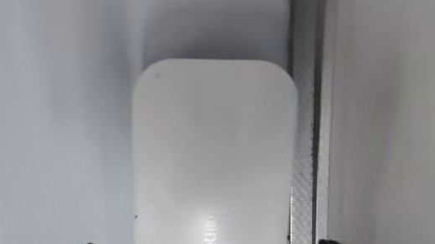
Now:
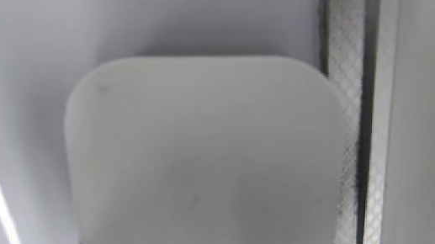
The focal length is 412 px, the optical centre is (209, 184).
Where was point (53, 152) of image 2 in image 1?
[112, 125]
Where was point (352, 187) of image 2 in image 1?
[310, 155]
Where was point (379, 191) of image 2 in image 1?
[325, 156]
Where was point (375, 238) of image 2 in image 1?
[325, 191]
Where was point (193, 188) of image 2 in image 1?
[210, 135]
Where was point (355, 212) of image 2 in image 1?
[311, 174]
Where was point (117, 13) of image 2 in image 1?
[164, 36]
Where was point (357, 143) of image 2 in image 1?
[311, 125]
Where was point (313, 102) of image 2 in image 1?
[281, 87]
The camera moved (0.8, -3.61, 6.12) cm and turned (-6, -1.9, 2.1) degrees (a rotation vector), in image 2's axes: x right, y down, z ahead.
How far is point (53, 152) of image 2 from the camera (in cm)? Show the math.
In image 1: (112, 125)
Lens distortion: small
Without the rotation = (112, 125) rotated by (6, 1.9, -2.1) degrees = (122, 84)
Shift in x = 122 - 53 = 69 px
Pixels from centre = 122 - 209 = -87 px
Depth = (focal length * move right - pixels from centre * move ahead) / shift = (412 * 0.8 - (-87) * 6.12) / 69 = (329.6 - (-532.44)) / 69 = 862.04 / 69 = 12.5 cm
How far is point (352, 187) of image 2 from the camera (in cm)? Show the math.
In image 1: (310, 155)
Lens distortion: small
Without the rotation = (310, 155) rotated by (6, 1.9, -2.1) degrees = (324, 107)
Shift in y = 107 - 187 = -80 px
Pixels from centre = 107 - 184 = -77 px
Depth = (focal length * move down - pixels from centre * move ahead) / shift = (412 * (-3.61) - (-77) * 6.12) / (-80) = (-1487.32 - (-471.24)) / (-80) = -1016.08 / (-80) = 12.7 cm
